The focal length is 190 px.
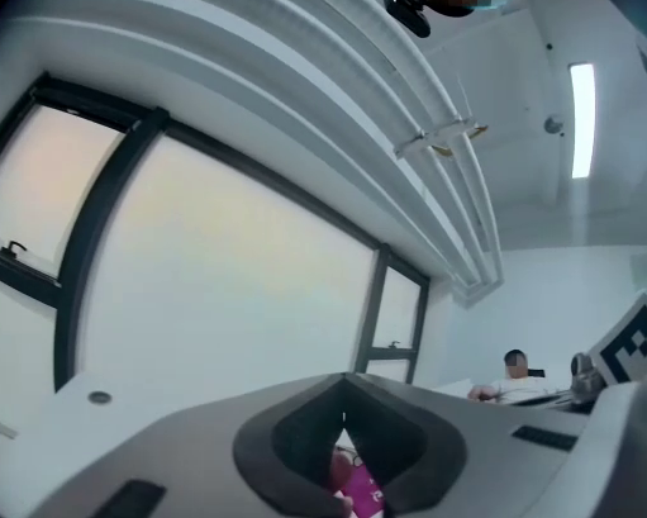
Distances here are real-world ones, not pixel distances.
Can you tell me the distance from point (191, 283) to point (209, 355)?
0.338 metres

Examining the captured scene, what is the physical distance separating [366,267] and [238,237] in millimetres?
934

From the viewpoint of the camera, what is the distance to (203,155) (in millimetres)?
828

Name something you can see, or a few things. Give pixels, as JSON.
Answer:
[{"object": "pink scrap", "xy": [358, 489]}]

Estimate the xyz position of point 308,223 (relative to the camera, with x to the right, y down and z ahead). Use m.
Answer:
(-0.093, -0.215, 1.157)

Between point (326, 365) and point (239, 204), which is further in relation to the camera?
point (326, 365)

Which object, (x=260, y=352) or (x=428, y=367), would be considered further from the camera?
(x=428, y=367)

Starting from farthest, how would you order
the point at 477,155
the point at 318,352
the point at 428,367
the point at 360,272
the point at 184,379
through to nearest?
1. the point at 477,155
2. the point at 428,367
3. the point at 360,272
4. the point at 318,352
5. the point at 184,379

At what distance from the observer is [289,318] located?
1021 millimetres

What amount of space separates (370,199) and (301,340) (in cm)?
89.6

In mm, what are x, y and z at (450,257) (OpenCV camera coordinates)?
(1367, -41, 1812)

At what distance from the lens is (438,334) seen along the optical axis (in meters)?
1.652

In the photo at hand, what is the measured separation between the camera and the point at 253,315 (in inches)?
35.73

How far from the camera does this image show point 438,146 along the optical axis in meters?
0.868

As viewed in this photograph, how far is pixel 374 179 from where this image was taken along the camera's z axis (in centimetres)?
107.6

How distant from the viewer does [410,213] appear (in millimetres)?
1321

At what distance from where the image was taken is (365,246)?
145.0 cm

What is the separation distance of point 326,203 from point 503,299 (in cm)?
262.9
